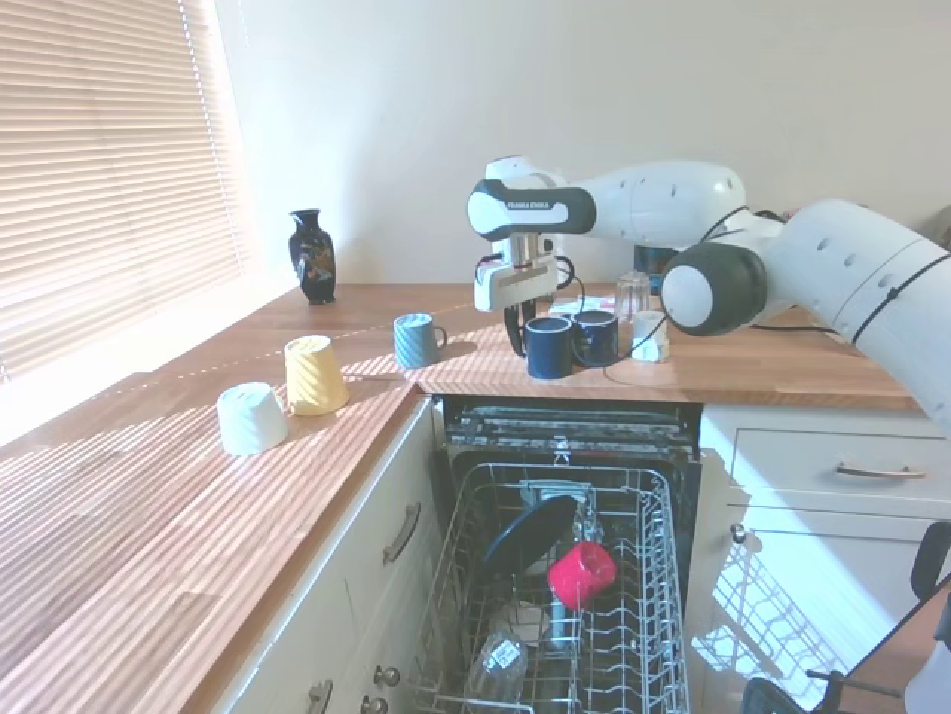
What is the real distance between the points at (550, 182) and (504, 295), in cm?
21.2
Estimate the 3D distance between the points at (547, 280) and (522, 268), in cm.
9.0
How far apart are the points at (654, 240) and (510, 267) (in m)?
0.350
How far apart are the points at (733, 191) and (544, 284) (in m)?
0.485
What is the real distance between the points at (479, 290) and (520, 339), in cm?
14.0
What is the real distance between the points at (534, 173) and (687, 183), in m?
0.337
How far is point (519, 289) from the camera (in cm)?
107.4
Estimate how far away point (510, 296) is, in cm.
105.9
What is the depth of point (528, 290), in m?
1.091
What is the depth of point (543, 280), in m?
1.118
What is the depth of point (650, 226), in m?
0.725
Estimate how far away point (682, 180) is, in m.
0.683
